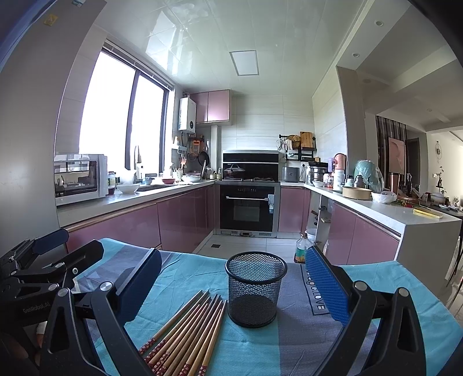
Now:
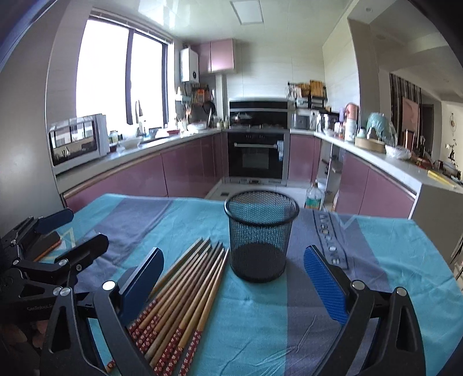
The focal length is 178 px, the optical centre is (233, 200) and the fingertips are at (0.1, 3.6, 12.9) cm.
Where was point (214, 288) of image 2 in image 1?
[215, 332]
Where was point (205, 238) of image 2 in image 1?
[204, 290]
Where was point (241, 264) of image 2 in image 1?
[238, 313]
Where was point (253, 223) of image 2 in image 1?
[248, 280]
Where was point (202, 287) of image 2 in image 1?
[205, 331]
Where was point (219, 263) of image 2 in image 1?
[218, 312]
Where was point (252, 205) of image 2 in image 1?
[247, 264]
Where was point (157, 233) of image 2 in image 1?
[159, 284]
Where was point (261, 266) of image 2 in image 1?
[256, 314]
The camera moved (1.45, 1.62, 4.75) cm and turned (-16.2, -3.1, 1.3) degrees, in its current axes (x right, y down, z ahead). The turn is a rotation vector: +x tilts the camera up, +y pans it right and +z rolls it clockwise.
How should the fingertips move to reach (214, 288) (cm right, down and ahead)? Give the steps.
Match in image 1: (215, 332)
Lens distortion: too large to triangulate
Depth ≈ 19.6 cm
Right of the camera ≈ -2.3 cm
Down from the camera ≈ 10.6 cm
From the fingertips = (right, down, depth) - fingertips = (-2.3, 10.6, 19.6) - (0.1, 3.6, 12.9) = (-2.4, 7.0, 6.7) cm
Would the fingertips close on that exact spot? no
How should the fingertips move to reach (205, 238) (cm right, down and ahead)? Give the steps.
Match in image 1: (204, 290)
Lens distortion: too large to triangulate
Depth ≈ 30.9 cm
Right of the camera ≈ -5.0 cm
Down from the camera ≈ 6.7 cm
From the fingertips = (right, down, depth) - fingertips = (-5.0, 6.7, 30.9) - (0.1, 3.6, 12.9) = (-5.1, 3.1, 18.0) cm
Would the fingertips close on that exact spot? no
